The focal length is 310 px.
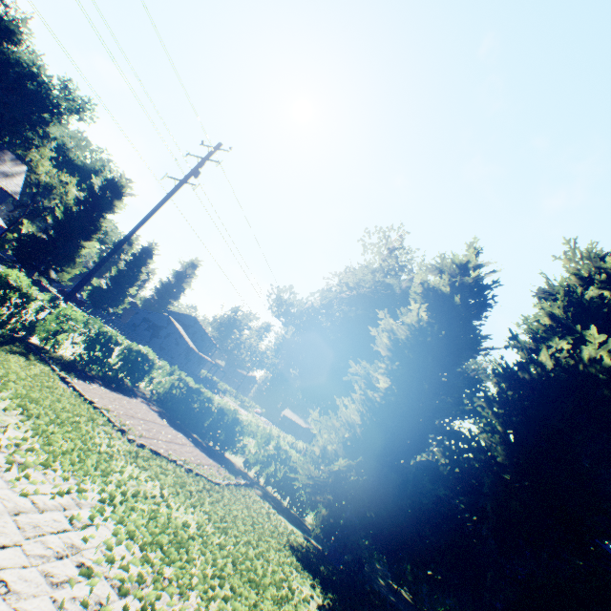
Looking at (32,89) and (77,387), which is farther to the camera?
(32,89)

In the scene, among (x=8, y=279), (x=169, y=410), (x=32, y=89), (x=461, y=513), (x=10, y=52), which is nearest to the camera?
(x=461, y=513)

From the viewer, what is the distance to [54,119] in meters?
47.5

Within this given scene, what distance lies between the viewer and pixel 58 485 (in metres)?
4.55

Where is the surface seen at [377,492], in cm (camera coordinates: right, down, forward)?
(205, 532, 870)

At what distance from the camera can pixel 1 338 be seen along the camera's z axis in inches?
368

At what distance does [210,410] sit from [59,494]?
962cm

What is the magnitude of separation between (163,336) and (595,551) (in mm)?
53994

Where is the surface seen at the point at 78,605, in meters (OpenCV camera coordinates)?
(-2.28, 3.03, 3.08)

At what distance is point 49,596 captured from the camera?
2986 mm

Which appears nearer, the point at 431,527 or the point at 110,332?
the point at 431,527

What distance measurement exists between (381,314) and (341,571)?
312 inches

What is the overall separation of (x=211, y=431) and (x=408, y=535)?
865 centimetres

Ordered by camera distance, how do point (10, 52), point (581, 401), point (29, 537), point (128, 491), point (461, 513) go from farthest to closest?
1. point (10, 52)
2. point (581, 401)
3. point (461, 513)
4. point (128, 491)
5. point (29, 537)

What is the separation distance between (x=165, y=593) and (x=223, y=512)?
3.80 meters

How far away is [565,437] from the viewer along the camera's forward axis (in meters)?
8.34

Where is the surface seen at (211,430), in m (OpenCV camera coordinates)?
(-4.09, 5.41, 13.27)

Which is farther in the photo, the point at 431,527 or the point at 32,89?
the point at 32,89

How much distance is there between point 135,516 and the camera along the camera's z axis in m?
5.09

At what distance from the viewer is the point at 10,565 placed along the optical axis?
303cm

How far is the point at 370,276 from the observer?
79.5 feet

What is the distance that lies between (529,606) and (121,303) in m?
58.0

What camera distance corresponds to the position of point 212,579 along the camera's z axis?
15.3 feet
